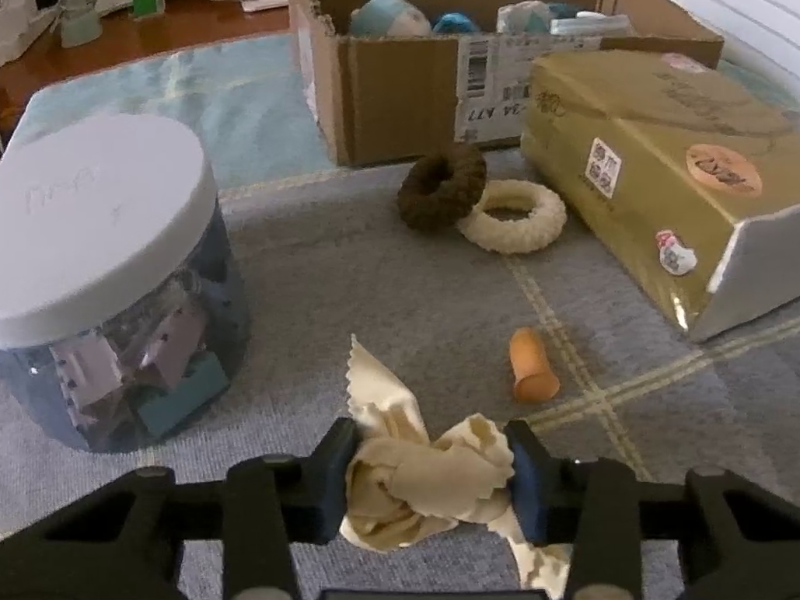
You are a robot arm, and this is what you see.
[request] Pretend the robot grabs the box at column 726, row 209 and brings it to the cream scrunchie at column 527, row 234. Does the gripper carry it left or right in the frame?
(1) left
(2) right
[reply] 1
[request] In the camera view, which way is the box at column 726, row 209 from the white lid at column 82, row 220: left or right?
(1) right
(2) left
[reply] 1
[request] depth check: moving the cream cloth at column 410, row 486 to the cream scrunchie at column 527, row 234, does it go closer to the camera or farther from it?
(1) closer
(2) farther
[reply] 2
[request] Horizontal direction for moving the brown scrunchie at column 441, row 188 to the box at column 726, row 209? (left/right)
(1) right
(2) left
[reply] 1
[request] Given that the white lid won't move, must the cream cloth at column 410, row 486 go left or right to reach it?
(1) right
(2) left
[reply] 2
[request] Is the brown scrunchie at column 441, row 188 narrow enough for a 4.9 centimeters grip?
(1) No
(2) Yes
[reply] 2
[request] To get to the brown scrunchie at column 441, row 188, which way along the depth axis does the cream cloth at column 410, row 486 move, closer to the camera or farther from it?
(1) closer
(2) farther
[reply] 2
